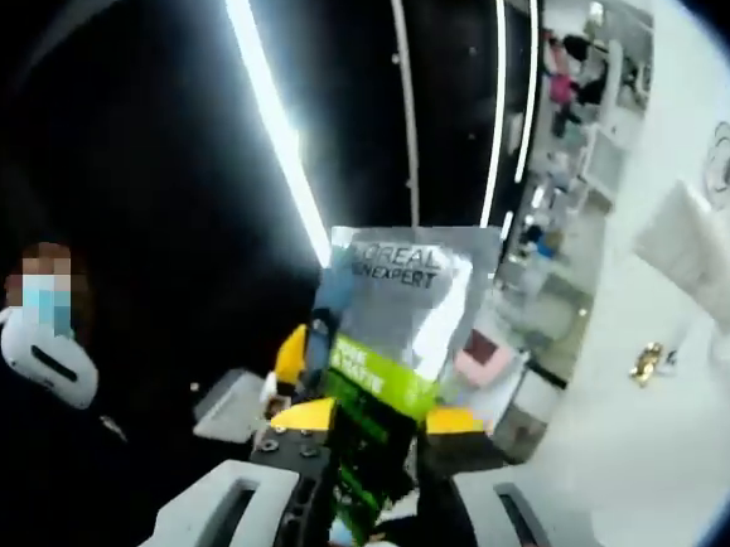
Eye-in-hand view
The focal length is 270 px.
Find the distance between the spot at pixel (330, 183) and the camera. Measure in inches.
Approximately 99.4 in.
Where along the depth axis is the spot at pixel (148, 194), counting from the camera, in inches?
Around 54.8 in.
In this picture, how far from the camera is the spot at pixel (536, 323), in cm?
Roughly 313.1 cm.
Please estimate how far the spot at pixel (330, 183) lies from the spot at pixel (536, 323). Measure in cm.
~319.7 cm
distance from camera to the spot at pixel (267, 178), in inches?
The spot at pixel (267, 178) sits about 81.7 in away.
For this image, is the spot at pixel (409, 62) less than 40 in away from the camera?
no
